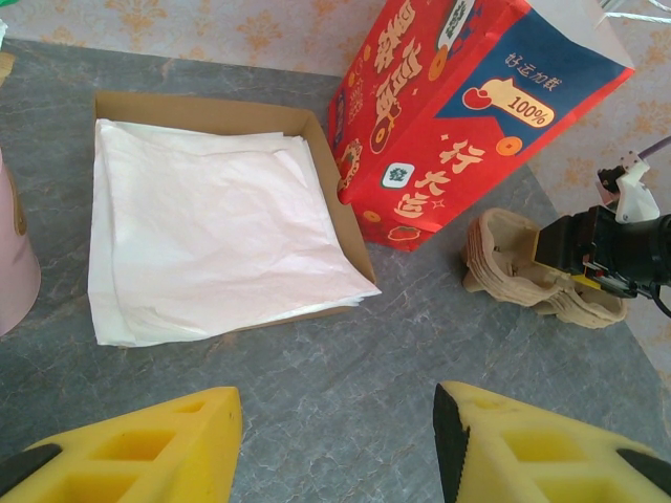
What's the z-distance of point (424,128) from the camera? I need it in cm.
32.8 centimeters
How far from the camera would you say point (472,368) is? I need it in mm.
440 millimeters
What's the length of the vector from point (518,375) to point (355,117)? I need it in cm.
34.0 centimeters
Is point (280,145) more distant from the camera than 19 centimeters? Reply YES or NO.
YES
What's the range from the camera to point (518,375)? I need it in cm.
46.1 centimeters
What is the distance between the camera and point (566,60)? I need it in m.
0.270 meters
